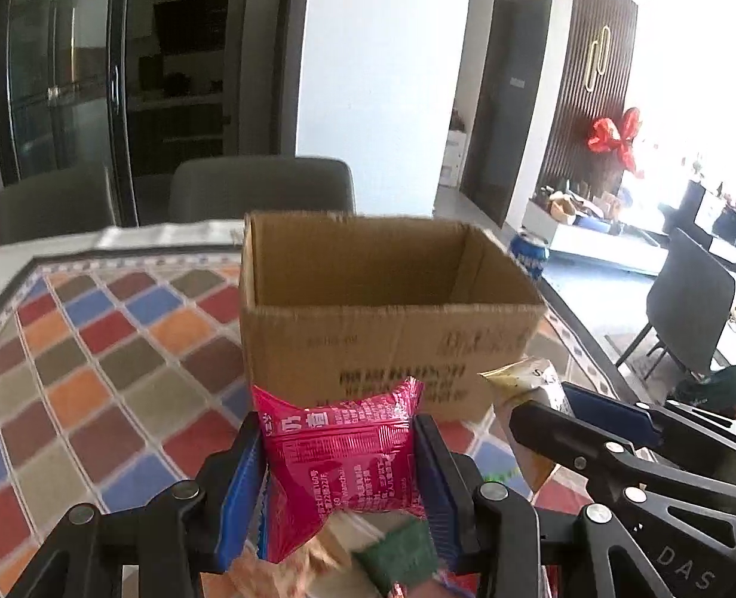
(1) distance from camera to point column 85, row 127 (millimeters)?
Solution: ~1980 millimeters
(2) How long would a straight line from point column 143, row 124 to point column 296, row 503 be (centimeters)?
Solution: ~354.7 centimeters
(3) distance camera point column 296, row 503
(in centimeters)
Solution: ~9.9 centimeters
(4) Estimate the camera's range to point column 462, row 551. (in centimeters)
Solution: ~6.4 centimeters
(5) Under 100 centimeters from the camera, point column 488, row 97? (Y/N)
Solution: N
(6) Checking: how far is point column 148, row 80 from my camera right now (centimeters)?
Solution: ~251.4 centimeters
